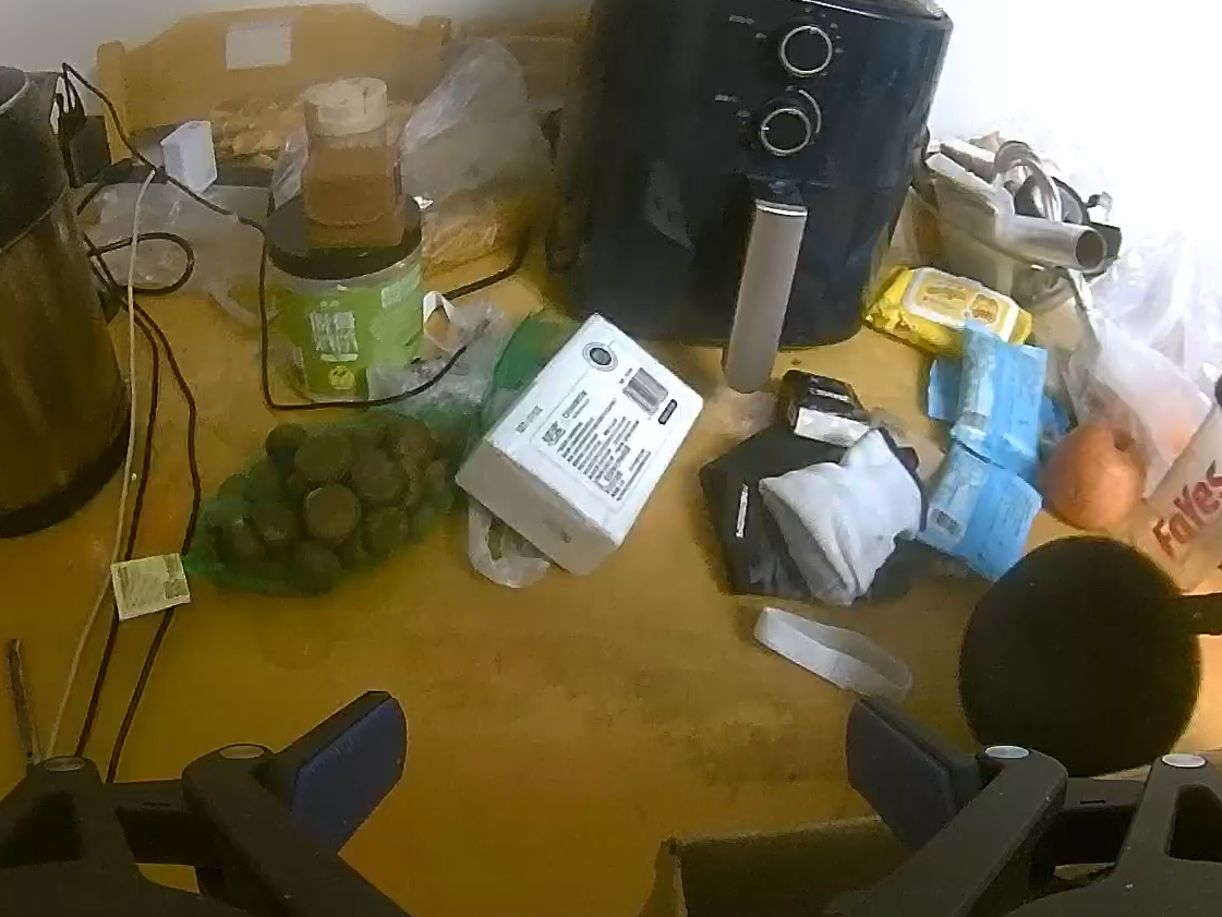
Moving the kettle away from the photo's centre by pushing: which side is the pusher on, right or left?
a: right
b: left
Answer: a
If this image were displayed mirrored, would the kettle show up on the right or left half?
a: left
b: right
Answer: b
